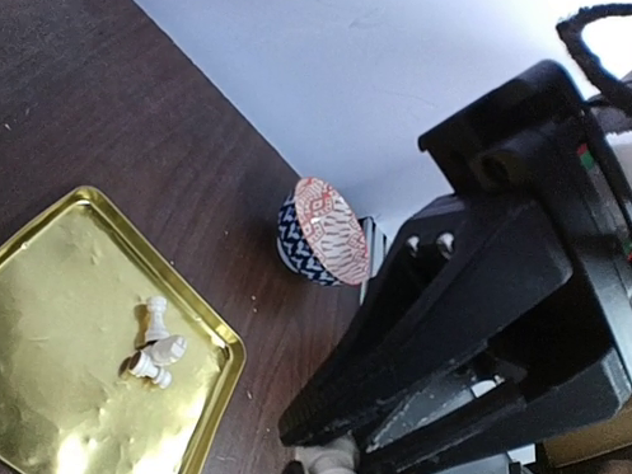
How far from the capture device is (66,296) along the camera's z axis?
0.760 feet

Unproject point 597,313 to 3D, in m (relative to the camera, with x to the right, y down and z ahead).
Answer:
(0.062, 0.016, 0.080)

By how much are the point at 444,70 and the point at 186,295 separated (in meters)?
0.39

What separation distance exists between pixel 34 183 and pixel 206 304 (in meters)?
0.15

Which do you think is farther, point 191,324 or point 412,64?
point 412,64

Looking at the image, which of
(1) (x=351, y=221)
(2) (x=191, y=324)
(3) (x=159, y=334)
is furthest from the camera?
(1) (x=351, y=221)

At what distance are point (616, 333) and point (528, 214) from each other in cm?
3.7

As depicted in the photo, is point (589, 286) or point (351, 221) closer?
point (589, 286)

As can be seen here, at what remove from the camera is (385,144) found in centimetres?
56.2

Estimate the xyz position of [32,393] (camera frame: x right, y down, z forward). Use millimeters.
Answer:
(-155, 82, 187)

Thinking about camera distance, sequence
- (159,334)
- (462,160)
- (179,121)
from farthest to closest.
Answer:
1. (179,121)
2. (159,334)
3. (462,160)

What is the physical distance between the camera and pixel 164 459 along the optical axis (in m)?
0.23

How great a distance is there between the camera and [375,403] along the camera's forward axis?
8.7 centimetres

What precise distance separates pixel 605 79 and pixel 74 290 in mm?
283

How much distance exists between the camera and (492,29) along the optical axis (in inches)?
17.17

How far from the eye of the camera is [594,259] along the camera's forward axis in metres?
0.08

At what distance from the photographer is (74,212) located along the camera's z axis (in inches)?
10.21

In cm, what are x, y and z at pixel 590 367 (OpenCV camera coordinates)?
(6.2, 2.9, 7.9)

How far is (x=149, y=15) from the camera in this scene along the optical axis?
0.46 metres

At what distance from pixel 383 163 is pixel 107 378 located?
458 mm

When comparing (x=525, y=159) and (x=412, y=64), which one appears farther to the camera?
(x=412, y=64)

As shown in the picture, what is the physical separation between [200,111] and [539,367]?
0.41 metres

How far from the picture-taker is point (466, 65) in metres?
0.47
